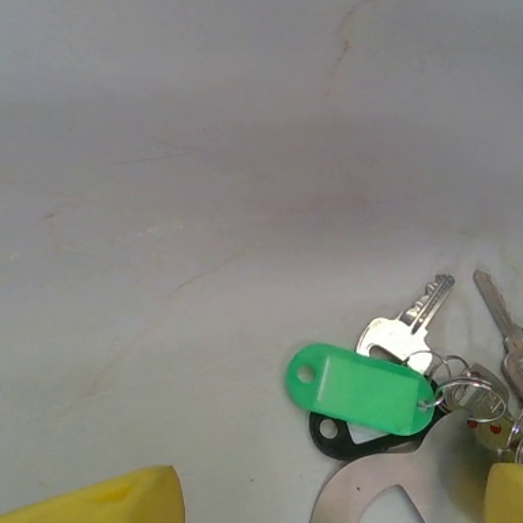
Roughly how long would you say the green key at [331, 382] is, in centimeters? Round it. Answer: About 5cm.
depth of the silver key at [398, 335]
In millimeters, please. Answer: Close to 188mm.
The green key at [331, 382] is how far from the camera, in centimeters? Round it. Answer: I'd estimate 17cm.
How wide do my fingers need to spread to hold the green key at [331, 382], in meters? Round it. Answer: It measures about 0.02m.
